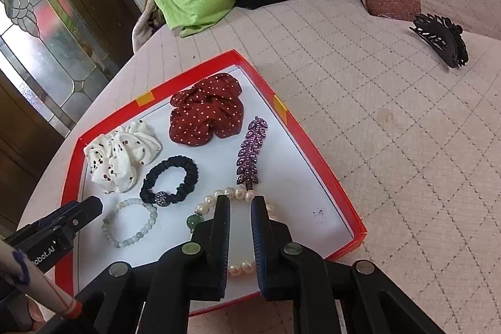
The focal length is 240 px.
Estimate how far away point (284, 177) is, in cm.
17.9
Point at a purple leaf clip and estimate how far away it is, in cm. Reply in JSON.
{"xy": [251, 151], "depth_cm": 19.6}
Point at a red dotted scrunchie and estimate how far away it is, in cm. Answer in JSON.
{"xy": [209, 114], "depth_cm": 20.6}
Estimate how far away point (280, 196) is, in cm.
17.0
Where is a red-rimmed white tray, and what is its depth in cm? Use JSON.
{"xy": [349, 222], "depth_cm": 12.9}
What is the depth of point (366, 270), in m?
0.06
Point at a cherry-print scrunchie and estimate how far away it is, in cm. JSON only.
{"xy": [123, 158], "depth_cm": 21.1}
